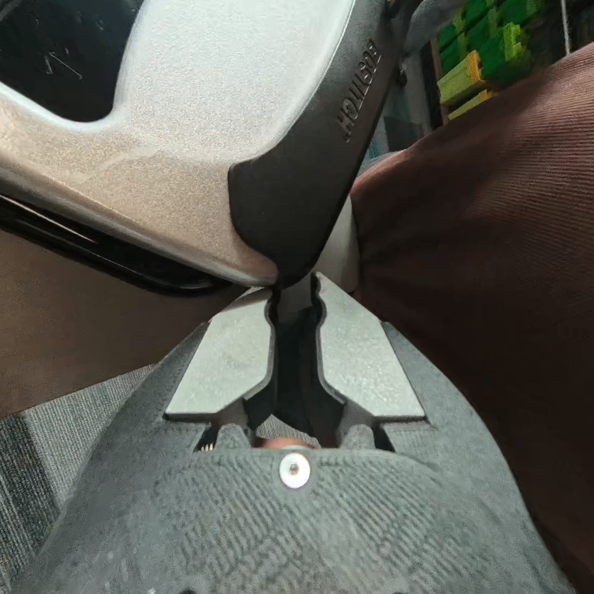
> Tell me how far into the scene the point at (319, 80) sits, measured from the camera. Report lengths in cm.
11.3
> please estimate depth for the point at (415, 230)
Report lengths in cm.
18.0
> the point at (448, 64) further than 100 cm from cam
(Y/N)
Y
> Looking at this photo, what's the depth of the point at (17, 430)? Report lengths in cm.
65.3
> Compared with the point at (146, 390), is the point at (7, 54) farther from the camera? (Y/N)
Y
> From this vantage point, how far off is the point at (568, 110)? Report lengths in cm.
13.4
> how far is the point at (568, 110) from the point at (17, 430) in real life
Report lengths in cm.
111.5
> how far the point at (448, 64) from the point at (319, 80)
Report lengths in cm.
246.9
